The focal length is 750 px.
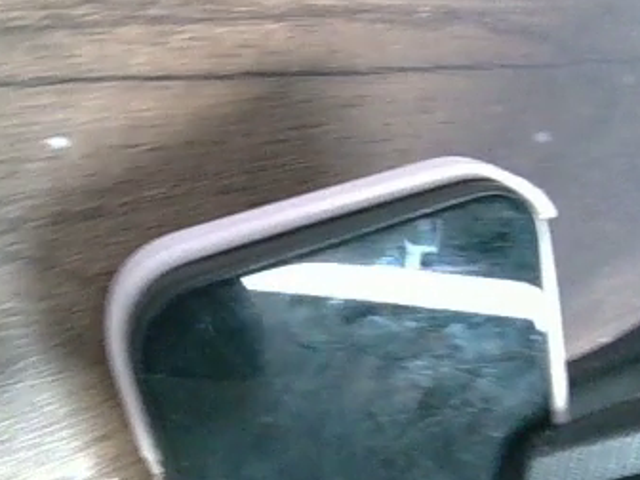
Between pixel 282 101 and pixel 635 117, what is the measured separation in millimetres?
169

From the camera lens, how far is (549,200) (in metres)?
0.232

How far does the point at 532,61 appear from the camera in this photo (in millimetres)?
217

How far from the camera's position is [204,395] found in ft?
0.372

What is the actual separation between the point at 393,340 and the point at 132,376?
4.3 cm

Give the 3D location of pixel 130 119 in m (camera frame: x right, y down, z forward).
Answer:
(-0.031, -0.020, 0.124)

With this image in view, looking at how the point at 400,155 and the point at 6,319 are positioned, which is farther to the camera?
the point at 400,155

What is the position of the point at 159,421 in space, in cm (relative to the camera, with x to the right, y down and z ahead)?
(-2.5, 2.8, 11.2)

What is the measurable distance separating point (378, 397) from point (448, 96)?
9.1cm

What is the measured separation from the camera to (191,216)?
5.30 inches

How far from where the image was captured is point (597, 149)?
252 millimetres

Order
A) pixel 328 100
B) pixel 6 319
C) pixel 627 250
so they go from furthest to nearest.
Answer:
pixel 627 250 → pixel 328 100 → pixel 6 319

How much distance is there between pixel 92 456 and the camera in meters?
0.123

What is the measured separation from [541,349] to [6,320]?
0.092 meters

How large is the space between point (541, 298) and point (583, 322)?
140 millimetres

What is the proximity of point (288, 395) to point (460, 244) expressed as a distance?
0.037 meters

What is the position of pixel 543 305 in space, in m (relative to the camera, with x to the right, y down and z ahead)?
(0.039, 0.012, 0.134)

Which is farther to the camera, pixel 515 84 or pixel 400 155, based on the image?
pixel 515 84

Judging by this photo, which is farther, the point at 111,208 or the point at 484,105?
the point at 484,105

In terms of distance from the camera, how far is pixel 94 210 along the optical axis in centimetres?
12.0

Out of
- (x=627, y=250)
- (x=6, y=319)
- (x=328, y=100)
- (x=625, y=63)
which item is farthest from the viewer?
(x=627, y=250)

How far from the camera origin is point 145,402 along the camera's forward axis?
0.110m

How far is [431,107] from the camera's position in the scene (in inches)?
7.26
